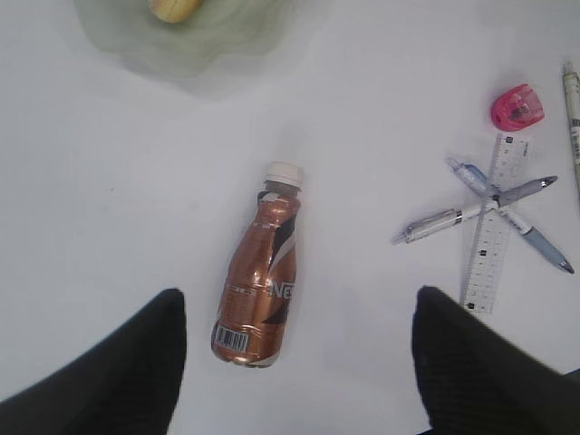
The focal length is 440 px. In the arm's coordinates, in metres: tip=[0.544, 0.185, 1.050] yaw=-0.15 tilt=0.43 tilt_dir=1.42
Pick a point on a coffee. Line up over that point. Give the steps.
Coffee: pixel (263, 282)
Spot straight below the gripper: (293, 261)
Error right in the picture: about -0.023 m
Error up in the picture: about -0.016 m
Picture right, in the arm's axes = (cos(yaw), sin(yaw)) = (cos(-0.15), sin(-0.15)) = (0.989, -0.149)
Picture up, in the arm's axes = (-sin(yaw), cos(yaw)) = (0.149, 0.989)
Move = error right * picture right + error up * picture up = -0.023 * (0.989, -0.149) + (-0.016) * (0.149, 0.989) = (-0.025, -0.012) m
Goal = tip + move = (0.544, 0.185) + (-0.025, -0.012) = (0.519, 0.173) m
Distance to move = sqrt((-0.025)^2 + (-0.012)^2) = 0.028 m
Lined up before moving (within 0.02 m)? 0.028 >= 0.02, so no
